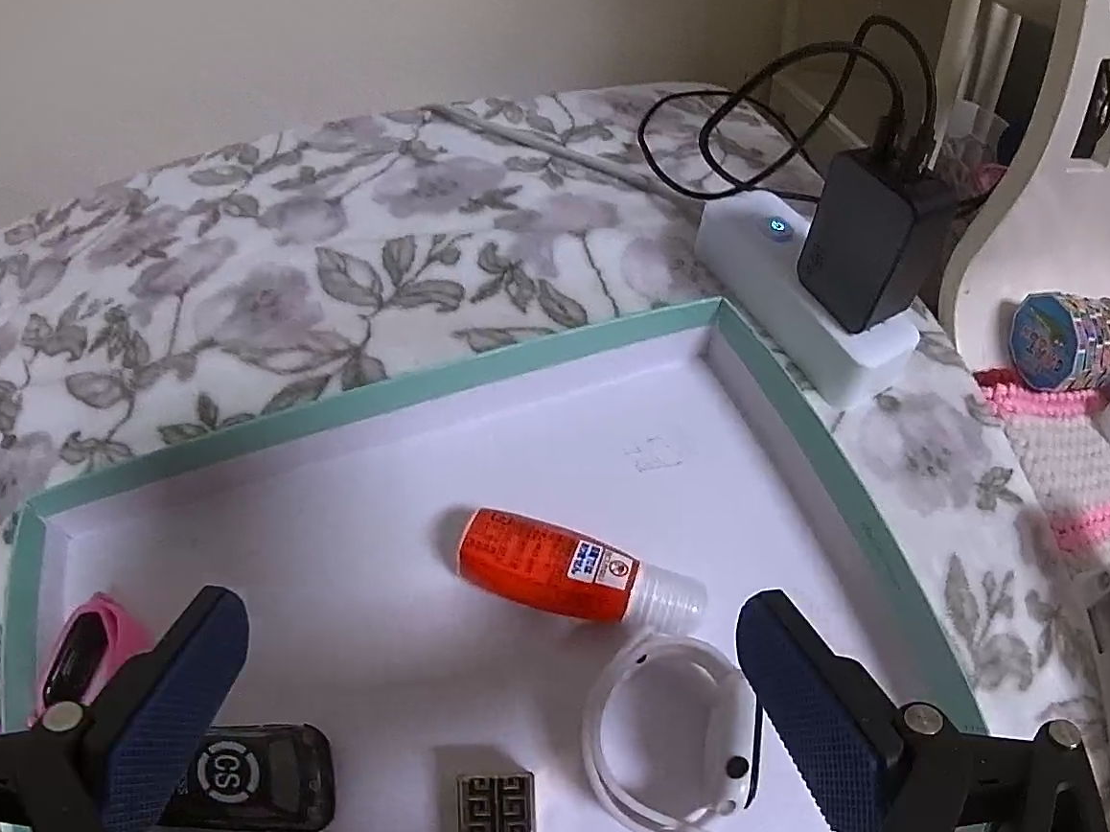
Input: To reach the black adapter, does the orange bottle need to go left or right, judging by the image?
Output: Right
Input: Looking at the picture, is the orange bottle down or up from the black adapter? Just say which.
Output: Down
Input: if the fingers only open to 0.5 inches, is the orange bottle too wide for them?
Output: Yes
